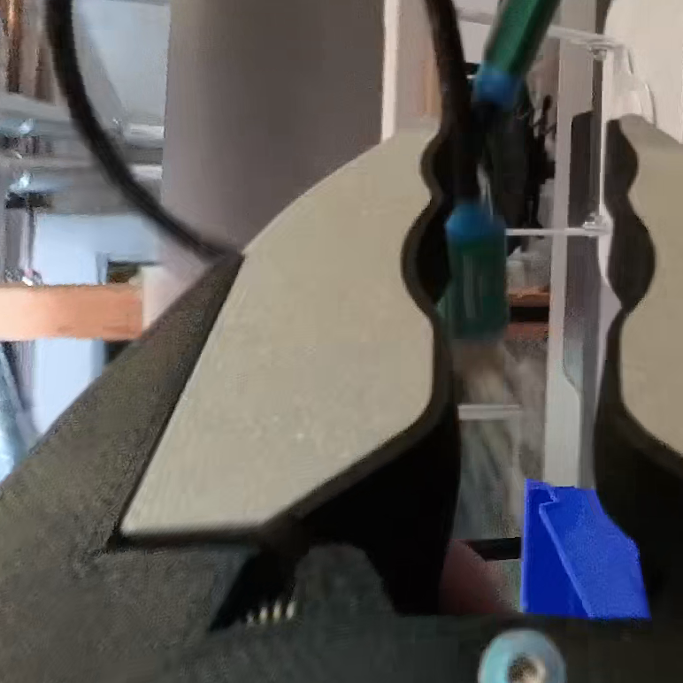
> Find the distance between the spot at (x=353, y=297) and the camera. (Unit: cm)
Around 8.9 cm.
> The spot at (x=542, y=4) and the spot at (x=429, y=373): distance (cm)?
Somewhere around 9.0 cm.
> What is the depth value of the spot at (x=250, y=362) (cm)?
Close to 8.5 cm.
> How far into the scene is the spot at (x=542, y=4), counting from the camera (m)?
Close to 0.128 m.
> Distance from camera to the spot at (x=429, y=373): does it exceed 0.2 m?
no
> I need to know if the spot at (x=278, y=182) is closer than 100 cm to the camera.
yes
